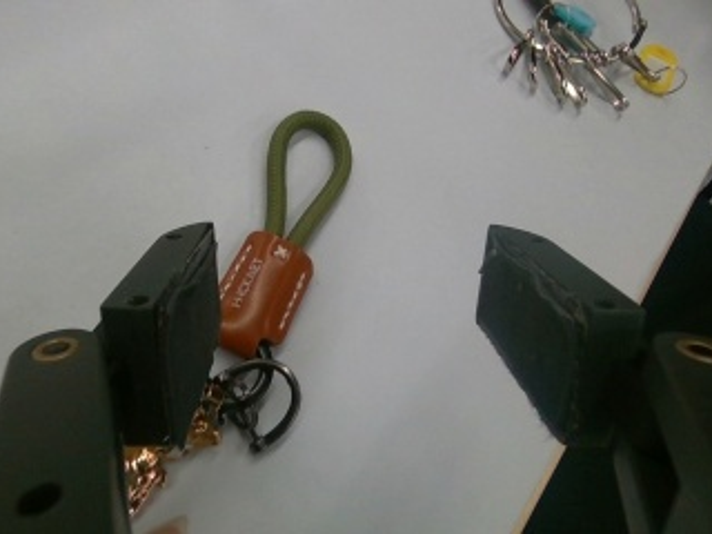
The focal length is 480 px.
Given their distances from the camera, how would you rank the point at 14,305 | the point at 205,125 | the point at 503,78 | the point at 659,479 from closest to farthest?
the point at 659,479
the point at 14,305
the point at 205,125
the point at 503,78

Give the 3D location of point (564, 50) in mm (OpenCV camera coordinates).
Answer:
(115, -121, 276)

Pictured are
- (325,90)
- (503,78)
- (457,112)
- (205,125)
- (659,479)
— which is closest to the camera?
(659,479)

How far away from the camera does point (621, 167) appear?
25.7 cm

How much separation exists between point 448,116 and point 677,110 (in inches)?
6.44

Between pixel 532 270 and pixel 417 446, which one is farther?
pixel 417 446

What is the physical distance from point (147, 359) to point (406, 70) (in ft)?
0.662

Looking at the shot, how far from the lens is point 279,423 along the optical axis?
0.457ft

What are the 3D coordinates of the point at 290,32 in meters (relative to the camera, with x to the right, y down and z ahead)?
(-0.030, -0.107, 0.218)

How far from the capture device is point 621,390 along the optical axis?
0.079 meters

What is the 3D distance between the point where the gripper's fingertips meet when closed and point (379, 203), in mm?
90

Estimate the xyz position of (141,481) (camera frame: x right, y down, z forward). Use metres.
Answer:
(-0.056, 0.056, 0.122)

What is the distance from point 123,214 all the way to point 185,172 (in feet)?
0.090

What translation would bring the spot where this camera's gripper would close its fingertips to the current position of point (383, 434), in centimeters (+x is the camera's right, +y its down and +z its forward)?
(1.2, 5.8, 4.8)

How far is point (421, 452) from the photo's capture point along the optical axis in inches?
6.21

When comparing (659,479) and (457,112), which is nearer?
(659,479)

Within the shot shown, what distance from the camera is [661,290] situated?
0.332m

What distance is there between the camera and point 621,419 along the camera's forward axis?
7.8cm

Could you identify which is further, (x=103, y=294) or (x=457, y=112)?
(x=457, y=112)

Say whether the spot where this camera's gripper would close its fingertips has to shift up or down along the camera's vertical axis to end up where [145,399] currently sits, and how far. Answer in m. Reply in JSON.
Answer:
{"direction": "down", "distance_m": 0.026}

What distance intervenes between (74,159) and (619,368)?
167 millimetres

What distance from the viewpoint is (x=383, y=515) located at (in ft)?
0.478

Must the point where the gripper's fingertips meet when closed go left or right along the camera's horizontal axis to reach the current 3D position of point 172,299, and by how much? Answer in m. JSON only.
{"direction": "left", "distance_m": 0.027}

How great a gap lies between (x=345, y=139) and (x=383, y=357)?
0.286 feet

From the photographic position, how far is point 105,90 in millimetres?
173

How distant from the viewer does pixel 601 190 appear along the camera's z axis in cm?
24.4

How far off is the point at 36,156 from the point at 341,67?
131 millimetres
